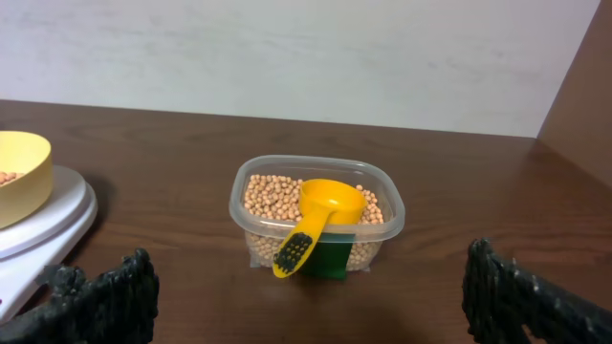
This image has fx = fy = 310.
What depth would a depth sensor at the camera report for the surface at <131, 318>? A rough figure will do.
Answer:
Approximately 8 centimetres.
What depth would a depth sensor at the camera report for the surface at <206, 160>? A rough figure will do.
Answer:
Approximately 46 centimetres.
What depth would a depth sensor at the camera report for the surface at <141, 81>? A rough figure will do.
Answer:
Approximately 56 centimetres.
